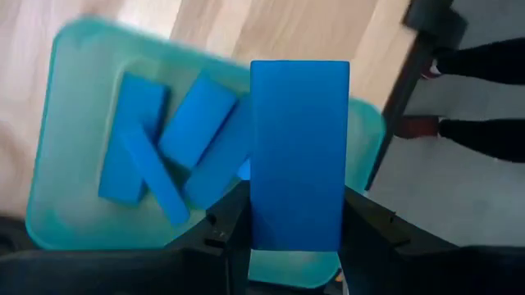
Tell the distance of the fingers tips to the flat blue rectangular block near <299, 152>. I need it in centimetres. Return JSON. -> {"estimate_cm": 3.3}
